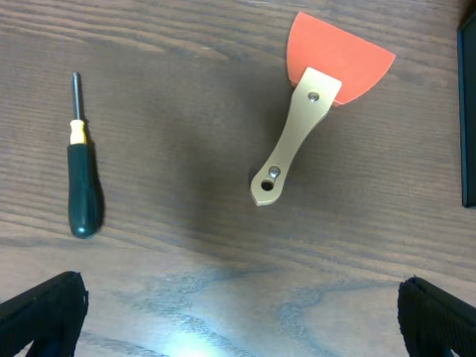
[request] Poking the scraper so it moves toward the image's vertical centre line: right or left side?
[reply] right
[request] To slip past the scraper without contact, should the gripper travel along the right or left part of the frame?
[reply] left
